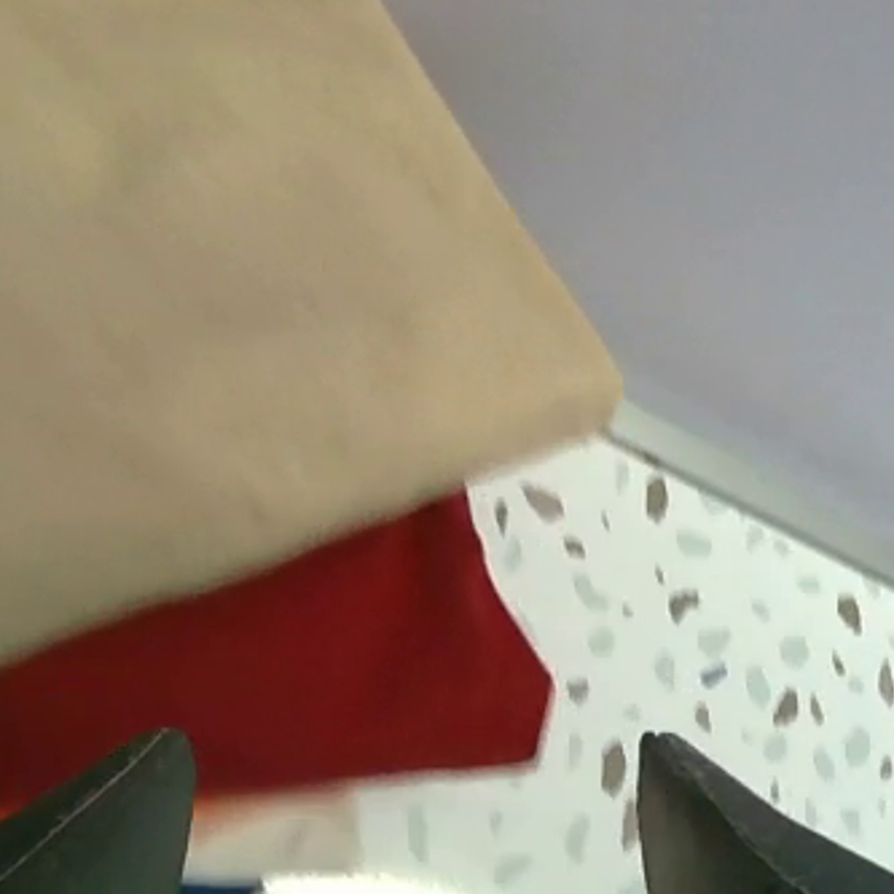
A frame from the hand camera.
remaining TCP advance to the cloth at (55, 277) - 11.0 centimetres
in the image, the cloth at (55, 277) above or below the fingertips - above
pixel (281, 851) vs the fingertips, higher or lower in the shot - lower
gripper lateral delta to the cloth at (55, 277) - left: 7.6 centimetres
